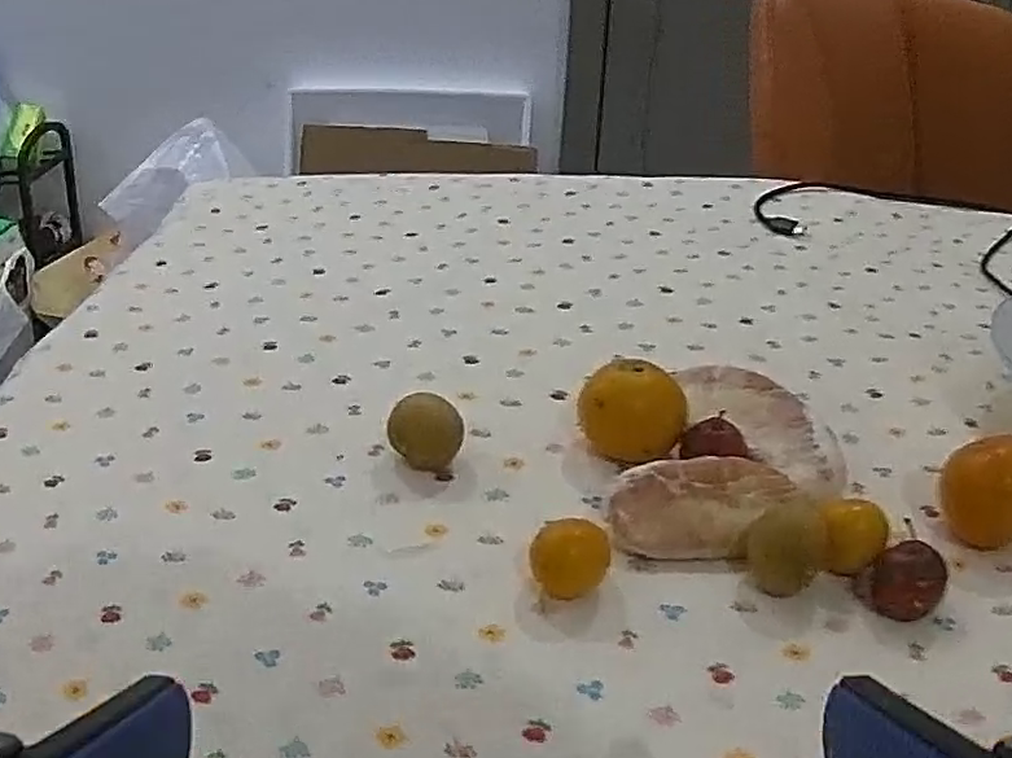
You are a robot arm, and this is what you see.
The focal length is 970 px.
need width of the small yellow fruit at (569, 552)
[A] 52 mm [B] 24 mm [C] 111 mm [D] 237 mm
B

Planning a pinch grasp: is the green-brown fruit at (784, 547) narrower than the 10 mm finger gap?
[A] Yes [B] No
B

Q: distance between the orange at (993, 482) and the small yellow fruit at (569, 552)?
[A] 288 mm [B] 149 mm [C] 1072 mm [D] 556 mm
B

